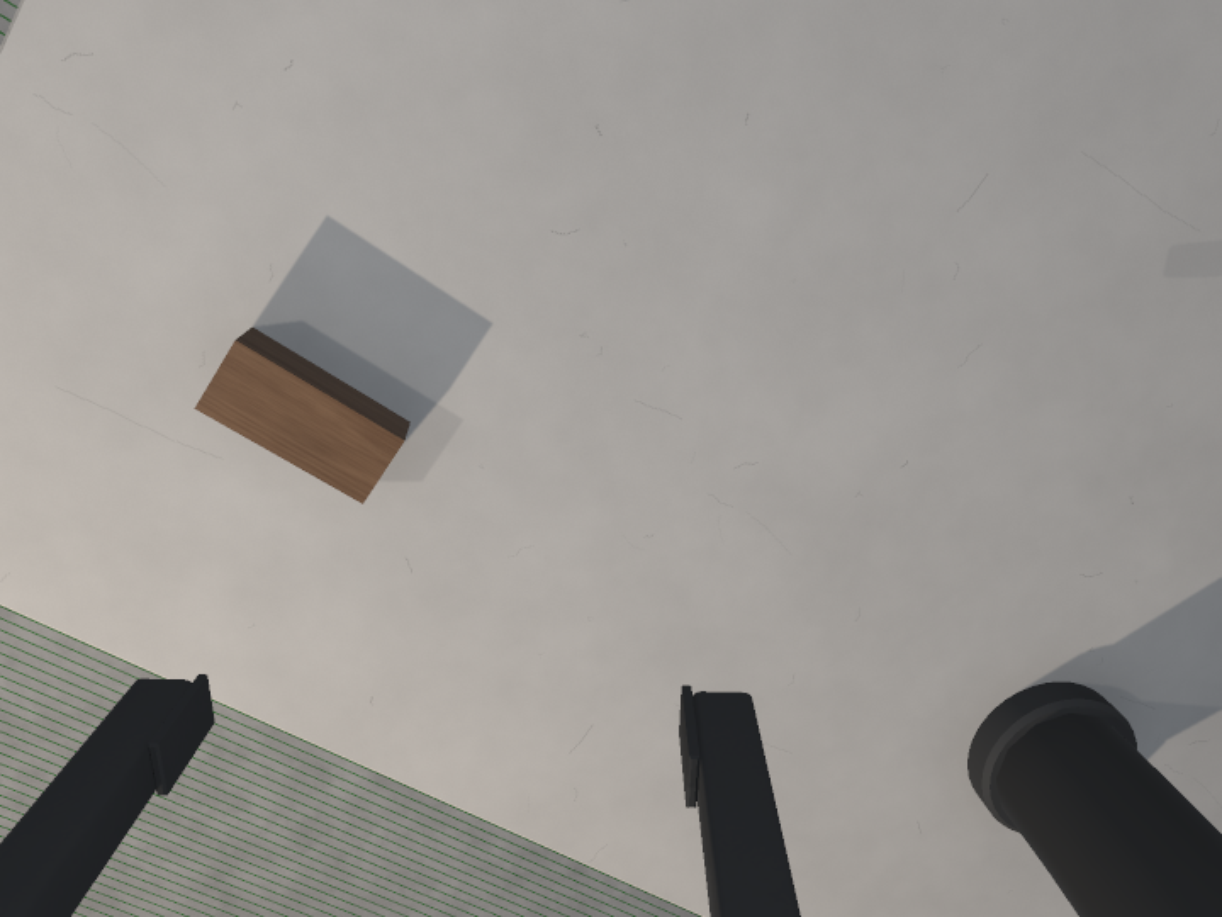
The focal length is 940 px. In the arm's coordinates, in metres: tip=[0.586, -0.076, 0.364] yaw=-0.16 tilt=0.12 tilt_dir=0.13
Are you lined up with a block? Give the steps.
Block: pixel (304, 415)
Going straight down, the gripper lands at: (480, 341)
Gap right in the picture ≈ -0.073 m
Gap up in the picture ≈ -0.026 m
Picture right, in the arm's axes = (cos(yaw), sin(yaw)) = (cos(-0.16), sin(-0.16)) = (0.987, -0.159)
Picture up, in the arm's axes = (-sin(yaw), cos(yaw)) = (0.159, 0.987)
Move = gap right · picture right + gap up · picture up = -0.073 · (0.987, -0.159) + (-0.026) · (0.159, 0.987) = (-0.076, -0.014) m
Goal = tip + move = (0.586, -0.076) + (-0.076, -0.014) = (0.510, -0.090) m
Length of the move = √((-0.076)² + (-0.014)²) = 0.077 m
Lined up (within 0.02 m)? 0.077 ≥ 0.02, so no
